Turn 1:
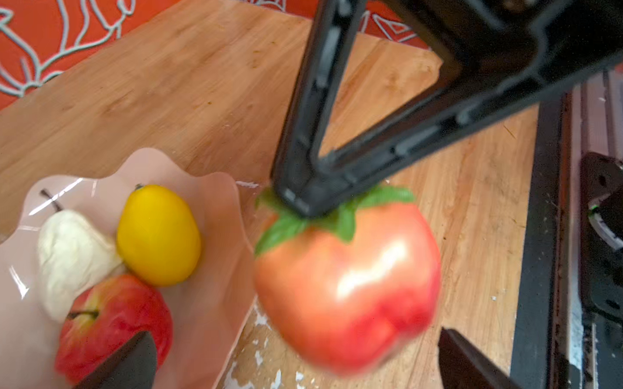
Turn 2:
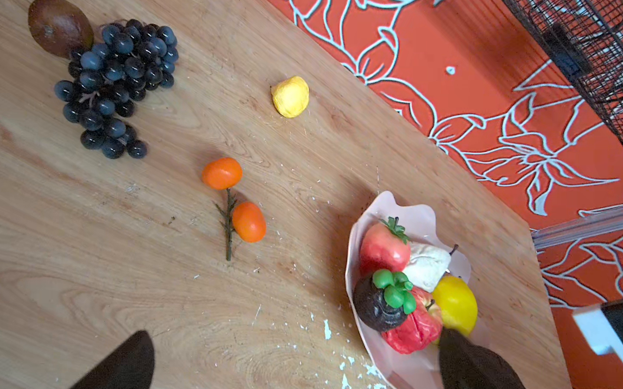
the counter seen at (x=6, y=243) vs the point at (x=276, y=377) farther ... the point at (x=276, y=377)
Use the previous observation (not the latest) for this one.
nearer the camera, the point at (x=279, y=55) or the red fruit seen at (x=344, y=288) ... the red fruit seen at (x=344, y=288)
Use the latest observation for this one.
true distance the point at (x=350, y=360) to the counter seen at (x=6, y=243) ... 13.8 inches
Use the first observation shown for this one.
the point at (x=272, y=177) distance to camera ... 3.1 inches
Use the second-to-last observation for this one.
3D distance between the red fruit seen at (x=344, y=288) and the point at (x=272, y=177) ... 1.3 inches
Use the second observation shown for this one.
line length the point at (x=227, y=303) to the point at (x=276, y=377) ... 3.4 inches
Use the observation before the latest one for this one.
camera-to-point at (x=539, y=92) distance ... 2.6 inches
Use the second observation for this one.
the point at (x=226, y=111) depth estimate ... 15.3 inches
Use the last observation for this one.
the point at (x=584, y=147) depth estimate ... 25.9 inches
